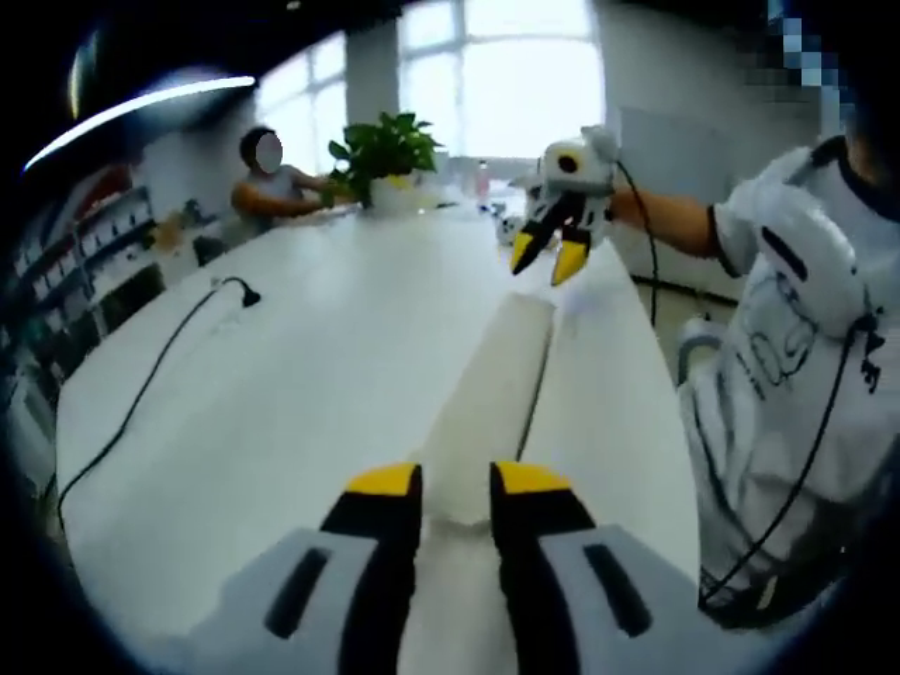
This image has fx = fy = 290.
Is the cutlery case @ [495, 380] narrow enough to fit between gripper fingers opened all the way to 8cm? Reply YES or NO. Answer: YES
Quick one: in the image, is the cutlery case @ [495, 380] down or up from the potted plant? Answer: Down
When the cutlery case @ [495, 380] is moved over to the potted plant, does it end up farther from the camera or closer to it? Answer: Farther
